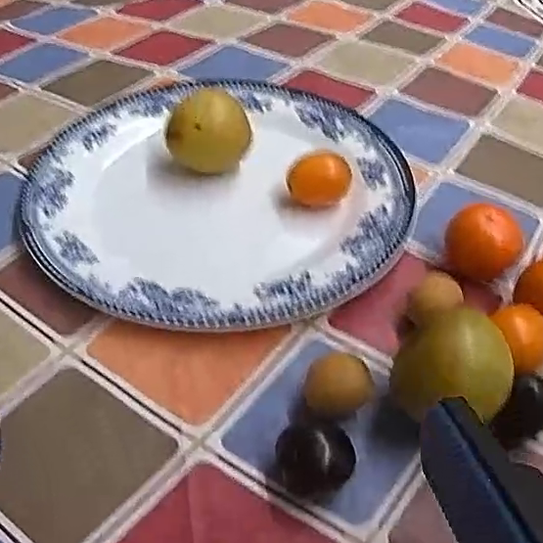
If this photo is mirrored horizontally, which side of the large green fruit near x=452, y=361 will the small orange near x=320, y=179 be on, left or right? right
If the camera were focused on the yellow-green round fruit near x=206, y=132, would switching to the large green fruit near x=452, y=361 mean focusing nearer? yes
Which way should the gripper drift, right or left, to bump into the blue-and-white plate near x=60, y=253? left
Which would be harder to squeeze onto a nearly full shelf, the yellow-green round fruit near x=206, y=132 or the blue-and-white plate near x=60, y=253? the blue-and-white plate
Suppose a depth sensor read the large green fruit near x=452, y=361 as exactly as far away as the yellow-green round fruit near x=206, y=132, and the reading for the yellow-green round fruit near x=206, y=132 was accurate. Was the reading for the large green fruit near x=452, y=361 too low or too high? too high
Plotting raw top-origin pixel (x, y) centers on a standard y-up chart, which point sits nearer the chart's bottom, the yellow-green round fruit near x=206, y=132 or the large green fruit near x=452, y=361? the yellow-green round fruit
